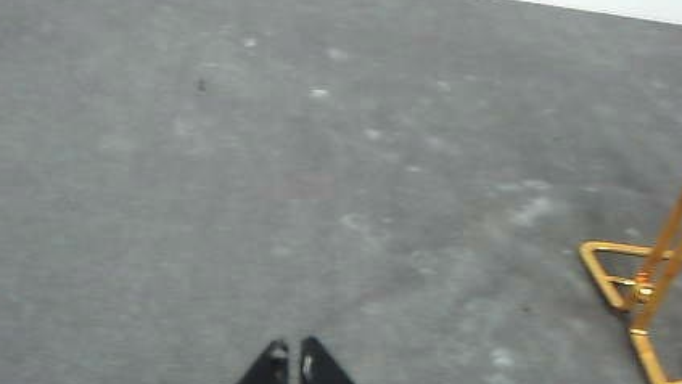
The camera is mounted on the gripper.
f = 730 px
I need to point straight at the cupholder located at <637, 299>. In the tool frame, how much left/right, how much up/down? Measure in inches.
To center the cupholder located at <637, 299> on the tool axis, the gripper moves 6.2 in right and 3.9 in down.
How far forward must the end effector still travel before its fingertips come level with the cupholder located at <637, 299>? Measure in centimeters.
19.7 cm in the pointing direction.
